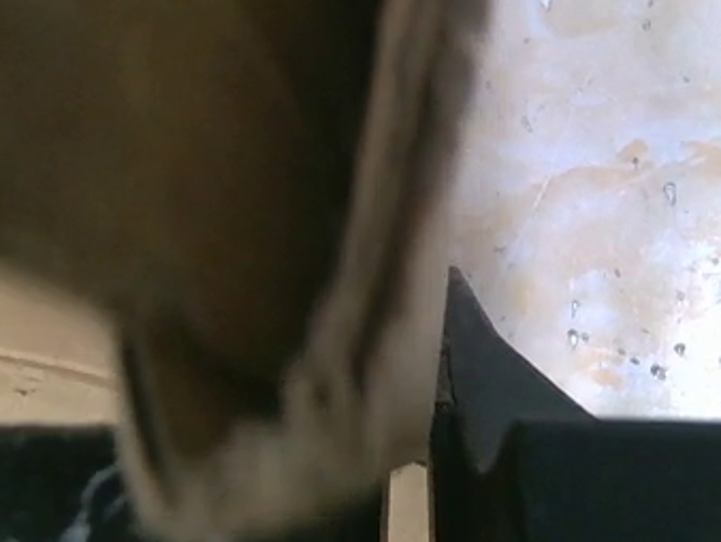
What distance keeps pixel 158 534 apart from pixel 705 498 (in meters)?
0.02

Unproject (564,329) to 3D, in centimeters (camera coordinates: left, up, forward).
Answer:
(-4.9, -1.4, 19.8)

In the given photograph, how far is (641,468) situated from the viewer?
0.03 meters

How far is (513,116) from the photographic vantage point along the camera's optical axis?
0.654ft

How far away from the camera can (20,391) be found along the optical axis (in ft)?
0.73

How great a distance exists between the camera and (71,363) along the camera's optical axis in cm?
21.8

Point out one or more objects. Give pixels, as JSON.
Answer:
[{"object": "blurred cardboard", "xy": [154, 7]}]

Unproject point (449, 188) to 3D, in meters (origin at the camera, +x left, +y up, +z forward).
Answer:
(-0.022, 0.020, 0.202)

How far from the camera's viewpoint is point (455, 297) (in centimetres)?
13.1

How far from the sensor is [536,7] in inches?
7.79

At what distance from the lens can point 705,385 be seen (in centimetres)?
19.2

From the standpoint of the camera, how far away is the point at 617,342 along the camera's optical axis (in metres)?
0.20

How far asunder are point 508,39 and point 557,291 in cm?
6.2
